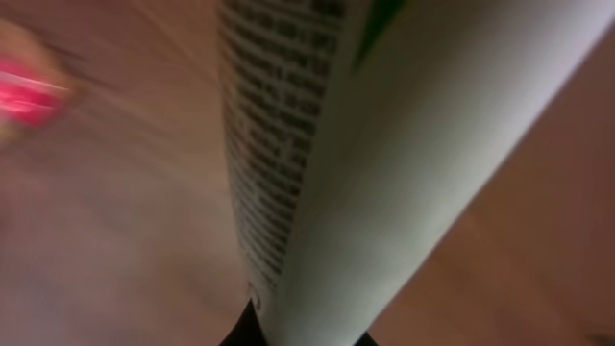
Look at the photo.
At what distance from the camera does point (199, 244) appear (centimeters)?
36.1 cm
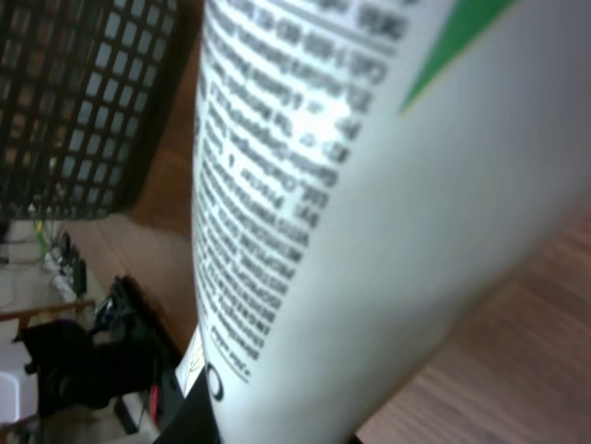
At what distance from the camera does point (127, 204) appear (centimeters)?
58.2 cm
